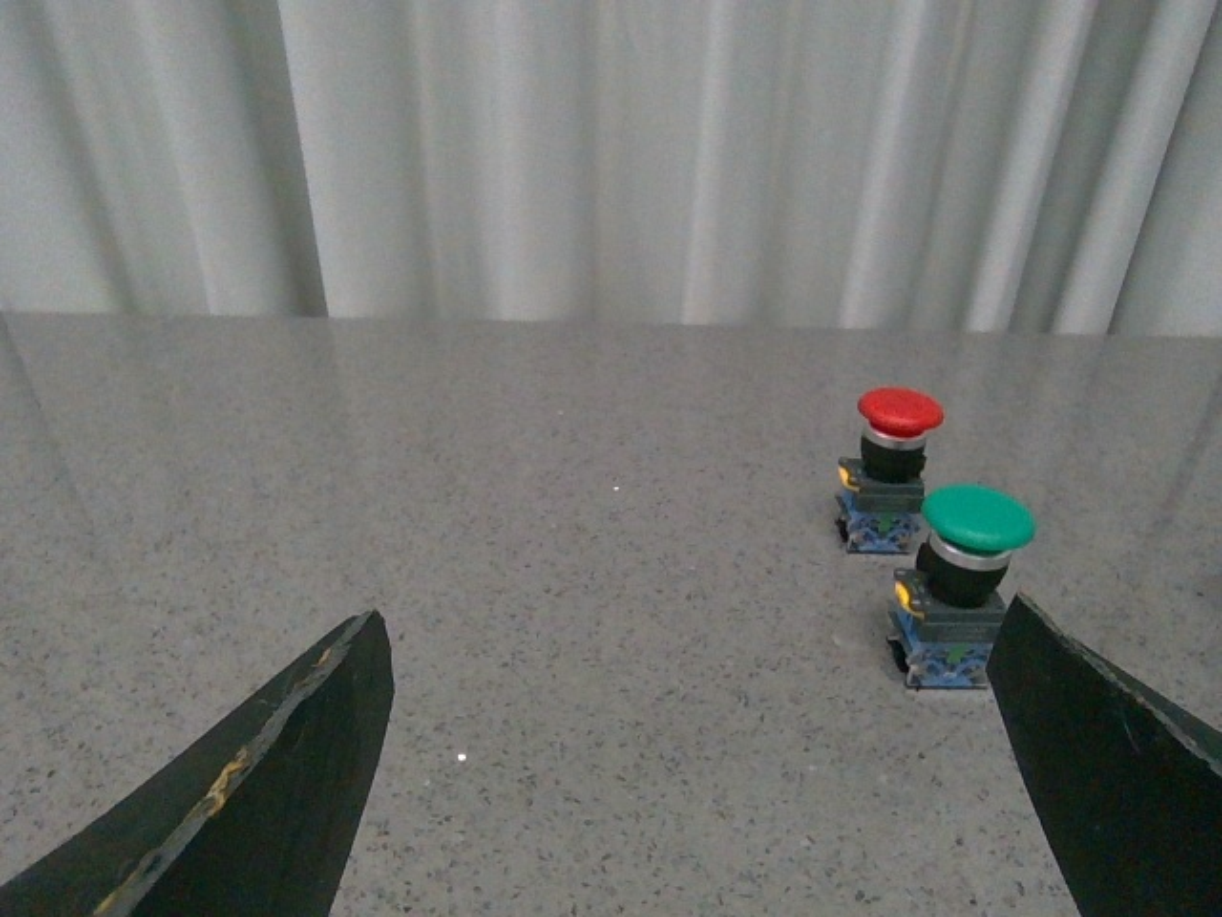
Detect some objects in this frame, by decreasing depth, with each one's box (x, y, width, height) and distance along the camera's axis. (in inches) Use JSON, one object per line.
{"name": "red push button", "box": [857, 388, 88, 51], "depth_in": 13.4}
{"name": "green push button", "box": [922, 483, 113, 71], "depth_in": 10.4}

